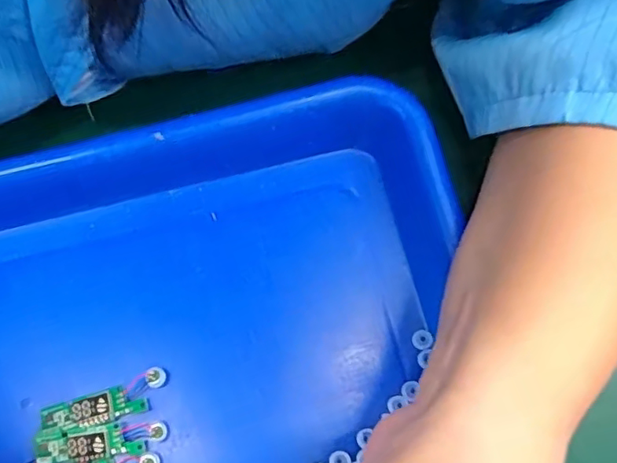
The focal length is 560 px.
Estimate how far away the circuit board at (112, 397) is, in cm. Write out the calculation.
Edge pixels: (40, 427), (167, 380)
Real span: about 5.4 cm
Apparent span = sqrt((167 - 40)^2 + (427 - 380)^2) = 135 px
Distance = focal length * real span / apparent span = 560 * 5.4 / 135 = 22.4 cm
